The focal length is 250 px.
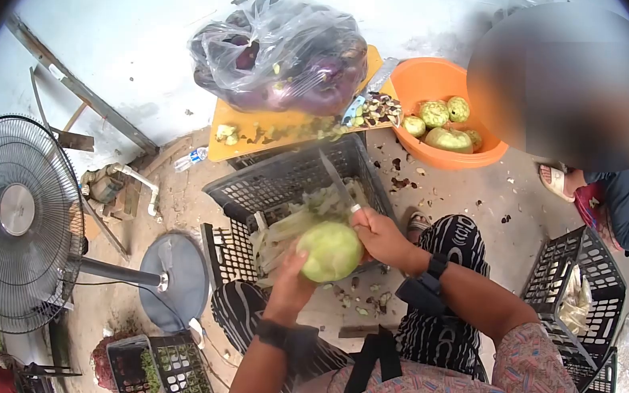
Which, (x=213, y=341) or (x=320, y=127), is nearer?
(x=320, y=127)

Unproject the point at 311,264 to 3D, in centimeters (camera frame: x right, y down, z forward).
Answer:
(-0.4, 10.2, 36.2)

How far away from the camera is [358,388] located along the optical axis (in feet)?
0.875

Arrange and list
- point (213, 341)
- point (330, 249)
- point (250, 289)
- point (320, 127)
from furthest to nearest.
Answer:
point (213, 341) → point (320, 127) → point (250, 289) → point (330, 249)

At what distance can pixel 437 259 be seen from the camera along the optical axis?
0.307 m

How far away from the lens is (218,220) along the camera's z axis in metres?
0.953

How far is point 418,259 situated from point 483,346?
0.235 meters

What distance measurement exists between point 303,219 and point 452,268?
22.78 inches

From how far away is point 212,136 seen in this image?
72.9cm

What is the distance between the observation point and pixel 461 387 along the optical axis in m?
0.196

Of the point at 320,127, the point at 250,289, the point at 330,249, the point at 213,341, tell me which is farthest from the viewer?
the point at 213,341

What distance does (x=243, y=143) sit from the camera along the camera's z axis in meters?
0.701

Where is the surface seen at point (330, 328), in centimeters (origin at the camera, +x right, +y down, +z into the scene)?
(5.2, 42.7, 71.5)

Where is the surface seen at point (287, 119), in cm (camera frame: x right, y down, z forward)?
(-8.1, -23.0, 70.4)

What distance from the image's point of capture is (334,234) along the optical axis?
37.6 cm

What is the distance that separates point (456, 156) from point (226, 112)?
0.748 m

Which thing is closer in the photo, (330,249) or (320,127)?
(330,249)

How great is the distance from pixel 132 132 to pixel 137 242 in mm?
571

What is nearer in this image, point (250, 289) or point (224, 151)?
point (250, 289)

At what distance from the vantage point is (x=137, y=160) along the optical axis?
119.5cm

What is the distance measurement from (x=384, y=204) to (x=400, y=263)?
0.519 meters

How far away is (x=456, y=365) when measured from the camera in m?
0.281

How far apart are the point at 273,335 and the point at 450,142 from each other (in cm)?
76.9
